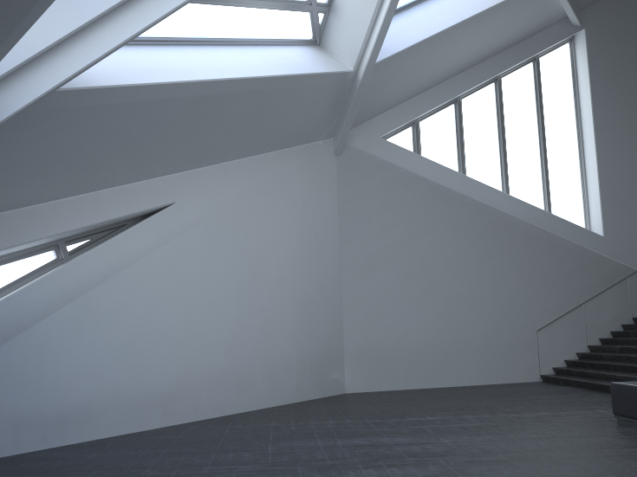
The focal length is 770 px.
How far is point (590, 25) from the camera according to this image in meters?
21.5

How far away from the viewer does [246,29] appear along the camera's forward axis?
46.3 ft

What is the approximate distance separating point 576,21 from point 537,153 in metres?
3.77

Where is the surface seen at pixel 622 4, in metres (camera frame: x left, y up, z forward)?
(-8.73, 6.72, 21.94)

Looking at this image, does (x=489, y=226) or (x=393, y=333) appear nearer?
(x=393, y=333)

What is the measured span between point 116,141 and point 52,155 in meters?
1.18

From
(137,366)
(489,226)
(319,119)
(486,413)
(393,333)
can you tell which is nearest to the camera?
(137,366)

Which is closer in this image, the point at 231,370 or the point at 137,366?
the point at 137,366

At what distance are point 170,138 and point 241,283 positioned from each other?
10.8 ft

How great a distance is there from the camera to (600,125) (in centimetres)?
2110

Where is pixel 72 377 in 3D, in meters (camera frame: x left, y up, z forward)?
(3.36, -1.89, 10.53)

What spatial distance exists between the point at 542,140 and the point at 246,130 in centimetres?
1007

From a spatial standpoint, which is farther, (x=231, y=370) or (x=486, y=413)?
(x=231, y=370)

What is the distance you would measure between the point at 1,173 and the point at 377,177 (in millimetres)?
10547

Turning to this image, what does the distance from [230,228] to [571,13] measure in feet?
39.1

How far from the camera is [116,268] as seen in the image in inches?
452

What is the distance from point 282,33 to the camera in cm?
1531

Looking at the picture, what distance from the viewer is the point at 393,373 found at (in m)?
18.1

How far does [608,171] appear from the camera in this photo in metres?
21.0

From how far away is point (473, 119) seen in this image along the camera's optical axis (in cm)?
2050

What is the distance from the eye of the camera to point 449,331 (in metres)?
18.8

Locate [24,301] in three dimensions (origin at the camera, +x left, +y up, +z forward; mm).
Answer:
(3828, -823, 10020)

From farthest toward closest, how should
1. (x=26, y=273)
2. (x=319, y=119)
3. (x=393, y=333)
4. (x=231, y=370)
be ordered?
(x=393, y=333)
(x=319, y=119)
(x=231, y=370)
(x=26, y=273)
